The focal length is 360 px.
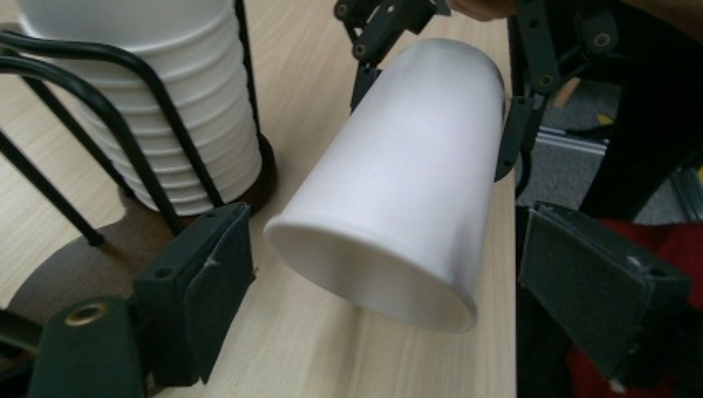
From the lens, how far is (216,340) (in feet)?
0.25

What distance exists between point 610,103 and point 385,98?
1.70 metres

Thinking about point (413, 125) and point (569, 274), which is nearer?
point (569, 274)

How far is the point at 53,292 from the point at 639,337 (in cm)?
25.0

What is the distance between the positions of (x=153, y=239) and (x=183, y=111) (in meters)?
0.09

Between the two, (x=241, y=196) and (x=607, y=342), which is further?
(x=241, y=196)

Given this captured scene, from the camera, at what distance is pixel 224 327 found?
8.0cm

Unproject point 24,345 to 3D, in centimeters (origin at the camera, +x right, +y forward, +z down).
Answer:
(-8.2, 8.9, 3.7)

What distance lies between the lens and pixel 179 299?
0.205 ft

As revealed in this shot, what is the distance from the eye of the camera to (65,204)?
18.6 cm

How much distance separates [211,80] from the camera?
0.17 meters

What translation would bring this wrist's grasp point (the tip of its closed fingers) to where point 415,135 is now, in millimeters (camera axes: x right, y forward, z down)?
(11, 5, -27)

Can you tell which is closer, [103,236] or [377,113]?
[377,113]

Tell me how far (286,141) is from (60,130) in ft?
0.60

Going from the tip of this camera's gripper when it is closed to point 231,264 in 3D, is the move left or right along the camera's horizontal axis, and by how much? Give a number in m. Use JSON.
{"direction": "left", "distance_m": 0.038}

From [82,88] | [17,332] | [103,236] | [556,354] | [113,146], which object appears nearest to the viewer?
[17,332]

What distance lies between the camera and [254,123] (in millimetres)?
237

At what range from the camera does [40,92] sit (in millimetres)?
166

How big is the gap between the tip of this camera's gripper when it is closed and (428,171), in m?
0.02

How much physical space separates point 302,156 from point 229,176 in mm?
73

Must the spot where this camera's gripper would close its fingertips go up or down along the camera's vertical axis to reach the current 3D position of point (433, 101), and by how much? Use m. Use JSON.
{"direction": "up", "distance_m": 0.041}

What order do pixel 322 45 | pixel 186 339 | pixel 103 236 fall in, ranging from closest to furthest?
pixel 186 339 < pixel 103 236 < pixel 322 45

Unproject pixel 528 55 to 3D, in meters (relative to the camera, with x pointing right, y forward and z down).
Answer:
(0.073, 0.146, -0.058)

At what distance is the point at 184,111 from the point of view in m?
0.17

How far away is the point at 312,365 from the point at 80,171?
0.722 feet

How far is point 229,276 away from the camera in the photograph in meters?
0.08

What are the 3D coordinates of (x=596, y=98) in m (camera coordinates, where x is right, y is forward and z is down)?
(0.999, 1.445, -0.404)
